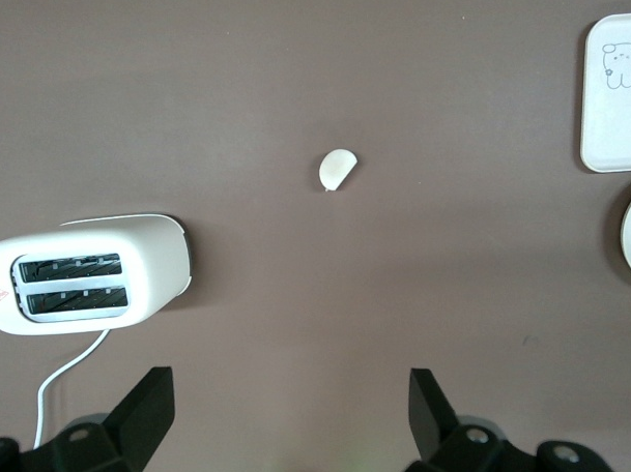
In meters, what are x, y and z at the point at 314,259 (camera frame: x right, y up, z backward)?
(-0.002, -0.037, -0.643)

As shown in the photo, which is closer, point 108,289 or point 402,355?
point 108,289

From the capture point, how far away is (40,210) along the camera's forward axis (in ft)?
2.101

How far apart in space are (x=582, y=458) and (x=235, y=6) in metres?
0.653

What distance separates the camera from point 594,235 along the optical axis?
24.70 inches

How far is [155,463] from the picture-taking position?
0.707m

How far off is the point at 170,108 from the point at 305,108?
0.205 metres

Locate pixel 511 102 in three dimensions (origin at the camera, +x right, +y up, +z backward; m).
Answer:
(0.293, 0.199, -0.599)

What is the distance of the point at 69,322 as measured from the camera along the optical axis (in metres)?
0.505

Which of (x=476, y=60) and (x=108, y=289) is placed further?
(x=476, y=60)

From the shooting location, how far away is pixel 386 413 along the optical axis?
682 mm

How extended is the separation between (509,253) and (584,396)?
28.9cm

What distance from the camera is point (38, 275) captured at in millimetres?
504

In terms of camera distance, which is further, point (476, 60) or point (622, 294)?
point (622, 294)

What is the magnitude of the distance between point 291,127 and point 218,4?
206 millimetres

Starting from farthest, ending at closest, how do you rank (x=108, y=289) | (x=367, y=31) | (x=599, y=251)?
(x=599, y=251) > (x=367, y=31) > (x=108, y=289)

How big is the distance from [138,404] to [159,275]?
1.405ft

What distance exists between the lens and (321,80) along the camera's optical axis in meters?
0.601

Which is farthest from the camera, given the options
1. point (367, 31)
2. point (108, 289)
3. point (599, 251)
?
point (599, 251)

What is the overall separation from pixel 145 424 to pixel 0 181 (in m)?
0.691

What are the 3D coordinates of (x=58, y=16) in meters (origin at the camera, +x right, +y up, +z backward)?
(-0.380, 0.326, -0.594)

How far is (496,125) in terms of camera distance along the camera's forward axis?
60.5 cm

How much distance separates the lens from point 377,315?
65.5 centimetres
